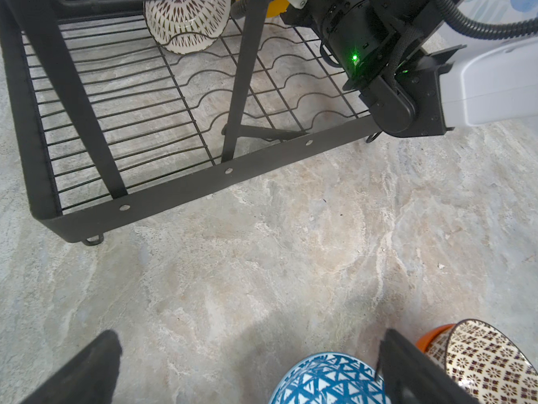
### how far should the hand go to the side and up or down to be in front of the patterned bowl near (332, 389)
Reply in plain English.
Needs 0.073 m right and 0.161 m down to point at the patterned bowl near (332, 389).

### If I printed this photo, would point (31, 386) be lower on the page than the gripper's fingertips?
Yes.

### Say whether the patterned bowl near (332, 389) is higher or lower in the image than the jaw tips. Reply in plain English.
The patterned bowl near (332, 389) is lower in the image.

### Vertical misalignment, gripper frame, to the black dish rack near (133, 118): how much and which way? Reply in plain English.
I'd say 0.014 m up.

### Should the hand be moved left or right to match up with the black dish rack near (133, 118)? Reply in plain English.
Left, I think.

